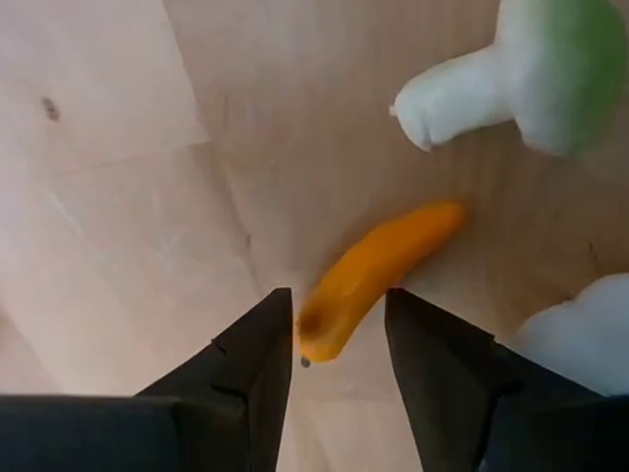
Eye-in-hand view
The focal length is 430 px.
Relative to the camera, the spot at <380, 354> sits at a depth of 12.5 cm.
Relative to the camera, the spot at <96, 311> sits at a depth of 13.3 cm.
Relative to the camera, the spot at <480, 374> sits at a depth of 6.4 cm.
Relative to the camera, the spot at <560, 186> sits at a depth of 9.3 cm.
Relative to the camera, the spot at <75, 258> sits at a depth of 12.3 cm.
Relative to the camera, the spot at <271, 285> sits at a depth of 11.8 cm.
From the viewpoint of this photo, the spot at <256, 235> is 11.0 cm away.
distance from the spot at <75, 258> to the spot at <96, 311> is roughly 2.0 cm
